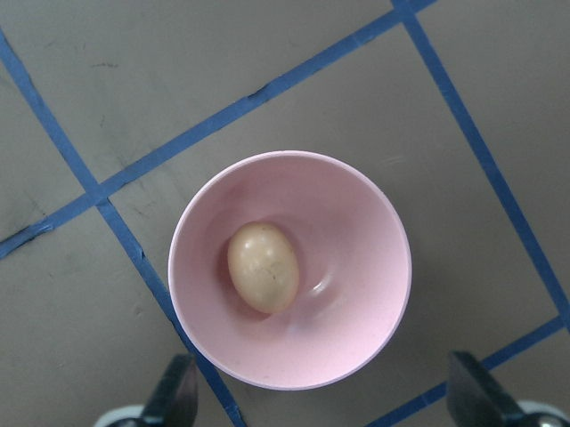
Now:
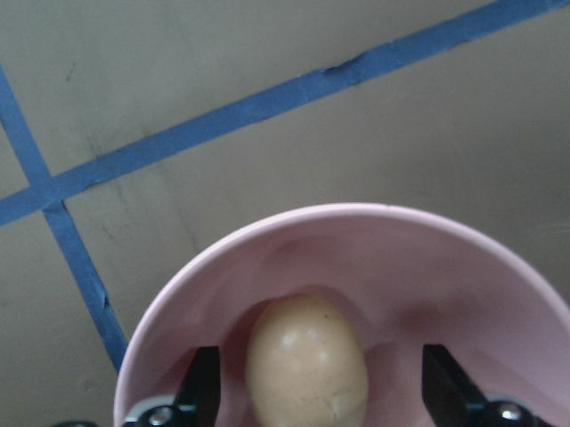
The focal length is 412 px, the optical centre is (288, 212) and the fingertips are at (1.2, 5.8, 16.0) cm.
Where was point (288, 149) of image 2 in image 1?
[235, 143]
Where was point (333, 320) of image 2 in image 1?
[269, 230]
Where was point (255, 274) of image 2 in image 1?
[224, 213]
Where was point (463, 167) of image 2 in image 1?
[334, 136]
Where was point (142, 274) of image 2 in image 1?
[163, 232]
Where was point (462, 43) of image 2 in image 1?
[318, 70]
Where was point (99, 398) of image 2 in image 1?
[146, 318]
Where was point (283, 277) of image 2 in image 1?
[241, 217]
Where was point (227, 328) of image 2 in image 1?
[216, 254]
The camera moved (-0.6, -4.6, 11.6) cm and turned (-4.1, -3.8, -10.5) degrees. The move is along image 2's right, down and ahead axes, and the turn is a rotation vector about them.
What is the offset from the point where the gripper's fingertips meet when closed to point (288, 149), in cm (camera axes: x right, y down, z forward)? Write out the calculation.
In image 1: (235, 143)
Lens distortion: small
Without the rotation = (235, 143) rotated by (4.1, 3.8, 10.5) degrees = (278, 107)
Disparity in y = 107 − 149 = -42 px
Pixels from centre = 107 − 212 = -105 px
Depth = (focal length × move down − pixels from centre × move ahead) ÷ disparity = (412 × (-4.6) − (-105) × 11.6) ÷ (-42) = (-1895.2 − (-1218)) ÷ (-42) = -677.2 ÷ (-42) = 16.1 cm
Right of the camera = (x − centre x) × depth ÷ focal length = (288 − 288) × 16.1 ÷ 412 = 0.0 cm
Down from the camera = (y − centre y) × depth ÷ focal length = (149 − 212) × 16.1 ÷ 412 = -2.5 cm
From the fingertips = (right, down, depth) − fingertips = (0.0, -2.5, 16.1) − (1.2, 5.8, 16.0) = (-1.2, -8.3, 0.1) cm
If I closed now, would that point be between the fingertips? no
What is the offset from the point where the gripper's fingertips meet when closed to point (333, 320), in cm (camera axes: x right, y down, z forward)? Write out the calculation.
In image 1: (269, 230)
Lens distortion: small
Without the rotation = (269, 230) rotated by (4.1, 3.8, 10.5) degrees = (296, 199)
Disparity in y = 199 − 320 = -121 px
Pixels from centre = 199 − 212 = -13 px
Depth = (focal length × move down − pixels from centre × move ahead) ÷ disparity = (412 × (-4.6) − (-13) × 11.6) ÷ (-121) = (-1895.2 − (-150.8)) ÷ (-121) = -1744.4 ÷ (-121) = 14.4 cm
Right of the camera = (x − centre x) × depth ÷ focal length = (333 − 288) × 14.4 ÷ 412 = 1.6 cm
Down from the camera = (y − centre y) × depth ÷ focal length = (320 − 212) × 14.4 ÷ 412 = 3.8 cm
From the fingertips = (right, down, depth) − fingertips = (1.6, 3.8, 14.4) − (1.2, 5.8, 16.0) = (0.4, -2.0, -1.6) cm
If I closed now, would that point be between the fingertips? no
